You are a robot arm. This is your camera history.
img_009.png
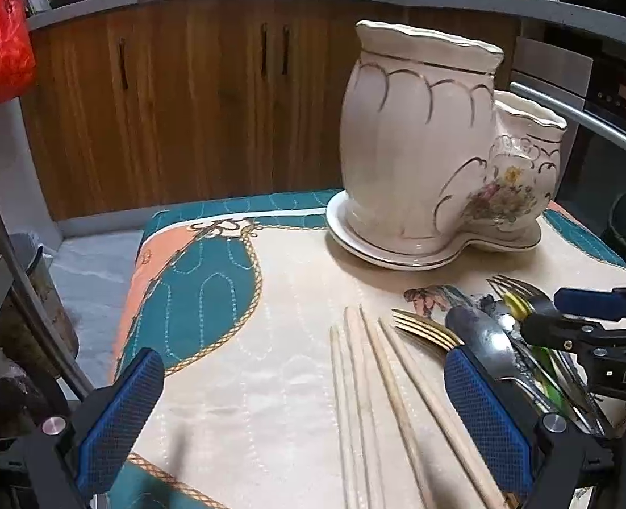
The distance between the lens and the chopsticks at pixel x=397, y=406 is 151 millimetres.
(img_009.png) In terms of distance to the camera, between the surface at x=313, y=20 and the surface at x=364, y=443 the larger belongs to the surface at x=313, y=20.
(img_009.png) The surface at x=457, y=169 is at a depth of 170 millimetres.
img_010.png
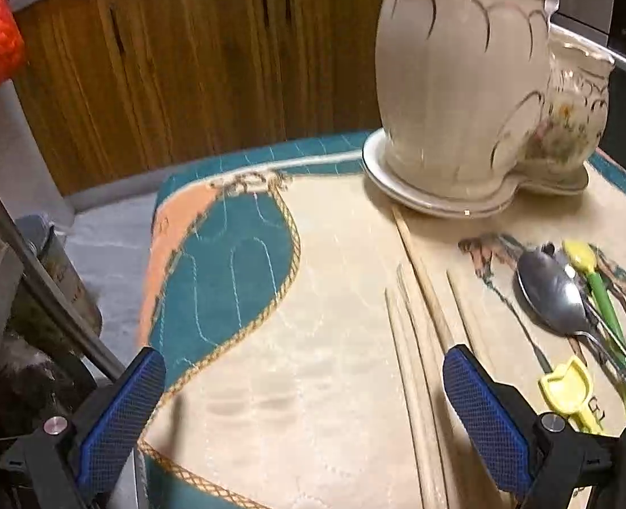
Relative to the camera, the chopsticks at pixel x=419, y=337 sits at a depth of 147 millimetres.
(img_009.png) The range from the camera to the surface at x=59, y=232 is 1008 millimetres.
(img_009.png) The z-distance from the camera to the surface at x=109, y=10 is 652 millimetres.
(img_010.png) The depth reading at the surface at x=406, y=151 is 179 millimetres.
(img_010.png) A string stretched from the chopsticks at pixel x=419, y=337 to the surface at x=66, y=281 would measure 716 millimetres.
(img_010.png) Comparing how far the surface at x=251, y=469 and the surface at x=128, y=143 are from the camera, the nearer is the surface at x=251, y=469.
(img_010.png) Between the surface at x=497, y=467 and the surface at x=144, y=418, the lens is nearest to the surface at x=497, y=467.
